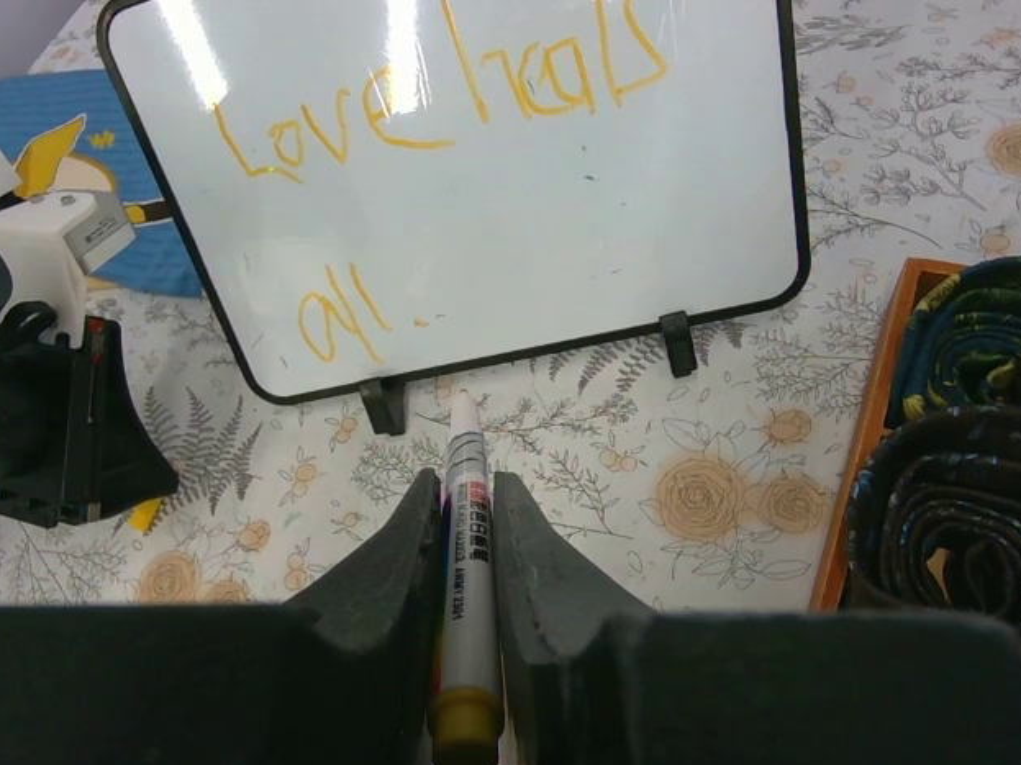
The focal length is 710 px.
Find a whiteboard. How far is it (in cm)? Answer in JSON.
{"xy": [485, 179], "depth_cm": 33.1}
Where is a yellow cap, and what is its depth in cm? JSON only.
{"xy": [466, 708], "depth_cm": 8.6}
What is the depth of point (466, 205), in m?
0.339
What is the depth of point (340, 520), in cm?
38.4
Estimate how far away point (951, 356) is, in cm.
29.7
